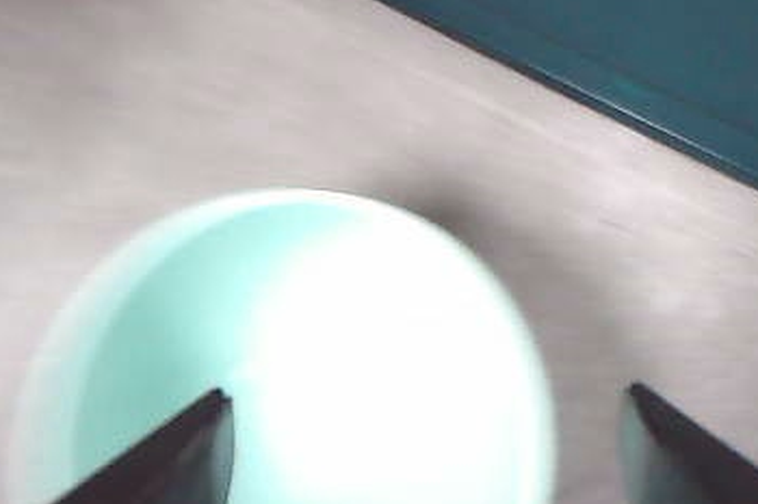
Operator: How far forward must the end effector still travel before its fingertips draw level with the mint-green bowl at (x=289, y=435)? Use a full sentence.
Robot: Looking down the gripper's axis, the fingertips are behind the mint-green bowl at (x=289, y=435) by 12.8cm.
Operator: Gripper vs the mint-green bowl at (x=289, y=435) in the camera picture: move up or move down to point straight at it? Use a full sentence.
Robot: For pointing at the mint-green bowl at (x=289, y=435), the required shift in the wrist image is down.
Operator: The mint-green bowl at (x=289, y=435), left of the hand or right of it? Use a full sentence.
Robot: To center on the mint-green bowl at (x=289, y=435), the arm must translate left.
